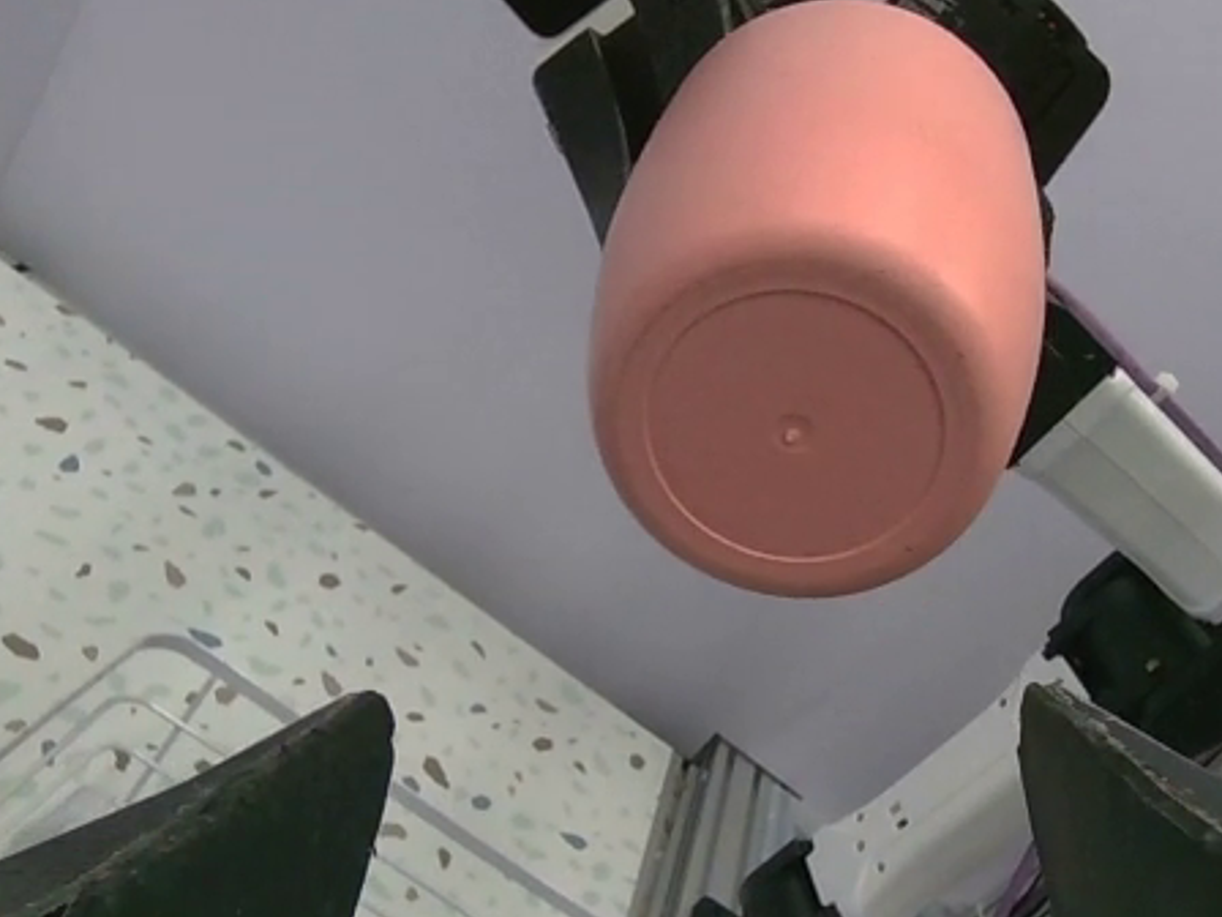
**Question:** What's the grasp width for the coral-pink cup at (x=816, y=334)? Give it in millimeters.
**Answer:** 59 mm.

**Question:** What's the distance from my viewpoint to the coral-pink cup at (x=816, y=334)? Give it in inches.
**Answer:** 5.0 in.

